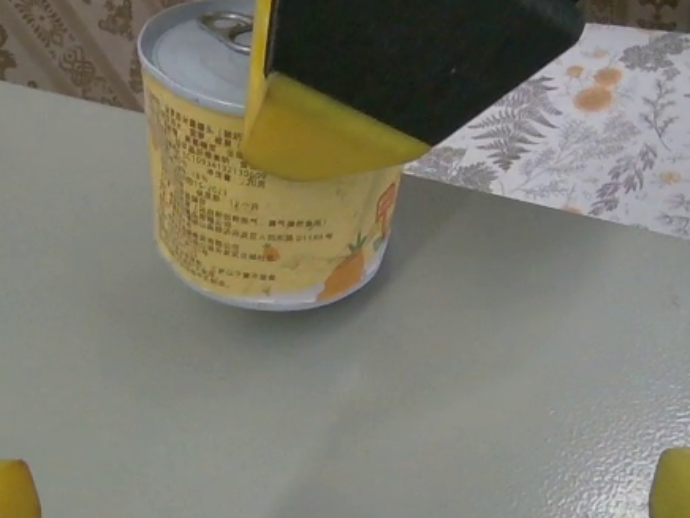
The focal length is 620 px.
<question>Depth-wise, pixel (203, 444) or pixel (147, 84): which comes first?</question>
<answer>Pixel (147, 84) is nearer.</answer>
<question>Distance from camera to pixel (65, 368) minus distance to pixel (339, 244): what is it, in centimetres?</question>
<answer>It's 5.1 centimetres deeper.</answer>
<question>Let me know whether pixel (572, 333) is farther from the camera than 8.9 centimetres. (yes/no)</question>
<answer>Yes</answer>
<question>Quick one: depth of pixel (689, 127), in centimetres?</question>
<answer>Estimated at 64.0 centimetres.</answer>
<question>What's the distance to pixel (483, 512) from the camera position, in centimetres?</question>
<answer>It's about 14.7 centimetres away.</answer>
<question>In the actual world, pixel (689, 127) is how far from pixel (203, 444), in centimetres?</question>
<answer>Best guess: 63.6 centimetres.</answer>
